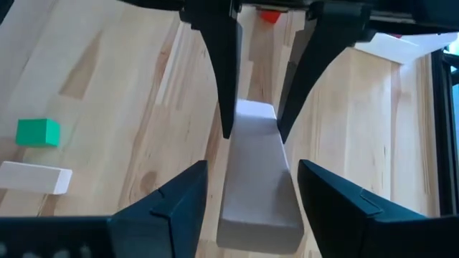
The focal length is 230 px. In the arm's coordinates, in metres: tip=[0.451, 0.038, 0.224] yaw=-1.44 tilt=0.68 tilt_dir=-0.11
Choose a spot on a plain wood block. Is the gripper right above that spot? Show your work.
Plain wood block: at (29, 178)
Where the gripper would land: (256, 169)
Gap right in the picture ≈ -0.208 m
Gap up in the picture ≈ 0.008 m, after correcting for the viewing angle (in raw pixels, the point is below the landing spot)
Picture right, in the arm's axes = (cos(yaw), sin(yaw)) = (cos(-1.44), sin(-1.44)) = (0.130, -0.991)
Picture up, in the arm's axes = (-sin(yaw), cos(yaw)) = (0.991, 0.130)
Move = gap right × picture right + gap up × picture up = -0.208 × (0.130, -0.991) + 0.008 × (0.991, 0.130) = (-0.019, 0.207) m
Goal = tip + move = (0.451, 0.038) + (-0.019, 0.207) = (0.432, 0.245) m
Distance to move = √((-0.019)² + 0.207²) = 0.208 m
Lined up (within 0.02 m)? 0.208 ≥ 0.02, so no
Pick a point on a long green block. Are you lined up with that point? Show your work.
Long green block: at (39, 131)
Where the gripper would land: (256, 169)
Gap right in the picture ≈ -0.209 m
Gap up in the picture ≈ 0.062 m
Picture right, in the arm's axes = (cos(yaw), sin(yaw)) = (cos(-1.44), sin(-1.44)) = (0.130, -0.991)
Picture up, in the arm's axes = (-sin(yaw), cos(yaw)) = (0.991, 0.130)
Move = gap right × picture right + gap up × picture up = -0.209 × (0.130, -0.991) + 0.062 × (0.991, 0.130) = (0.034, 0.215) m
Goal = tip + move = (0.451, 0.038) + (0.034, 0.215) = (0.485, 0.253) m
Distance to move = √(0.034² + 0.215²) = 0.218 m
Lined up (within 0.02 m)? 0.218 ≥ 0.02, so no
